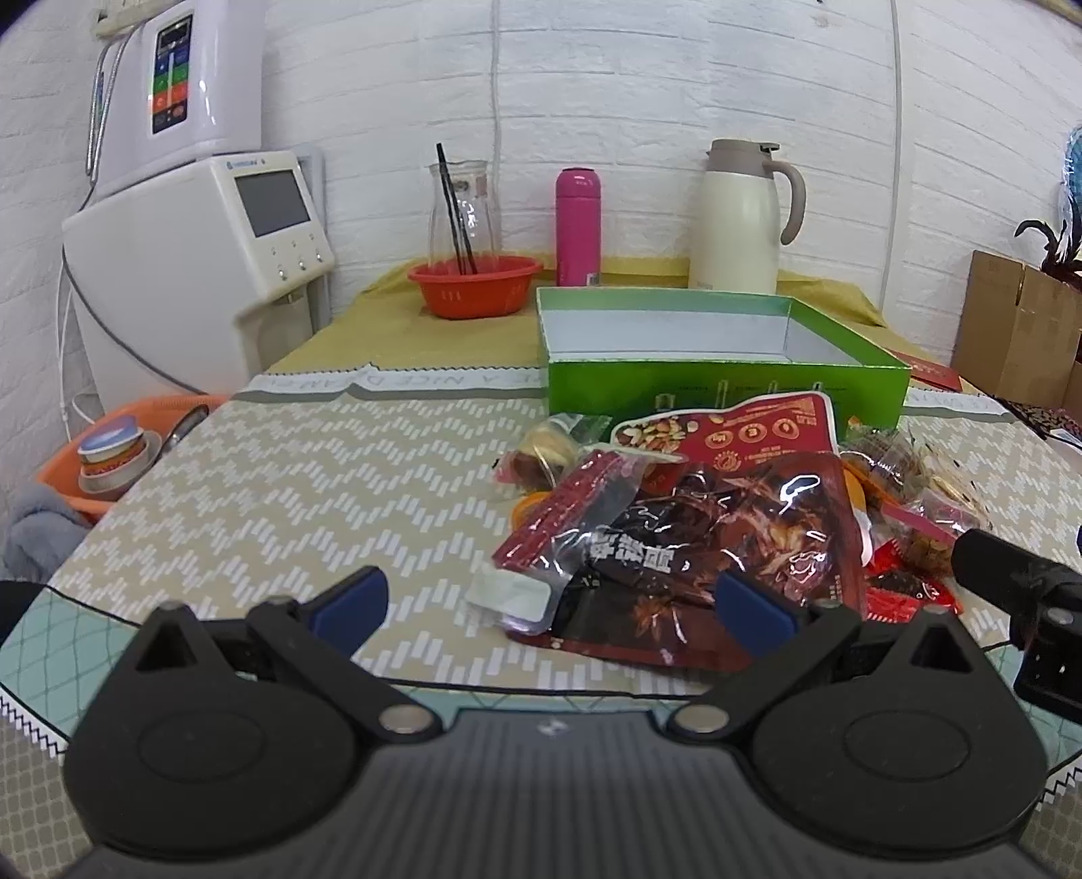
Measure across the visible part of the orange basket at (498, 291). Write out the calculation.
True size ≈ 14.2 cm
Edges: (422, 292), (530, 283)
Size in the image = √((530 − 422)² + (292 − 283)²) = 108 px
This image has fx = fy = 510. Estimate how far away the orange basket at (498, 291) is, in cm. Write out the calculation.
Distance from the camera = focal length × true size ÷ size in the image = 510 × 14.2 ÷ 108 = 67.1 cm
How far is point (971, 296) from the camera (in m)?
0.69
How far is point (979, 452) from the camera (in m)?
0.34
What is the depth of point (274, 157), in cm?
56.9
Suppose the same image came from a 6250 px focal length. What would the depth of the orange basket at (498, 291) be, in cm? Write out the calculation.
Distance from the camera = focal length × true size ÷ size in the image = 6250 × 14.2 ÷ 108 = 821.8 cm
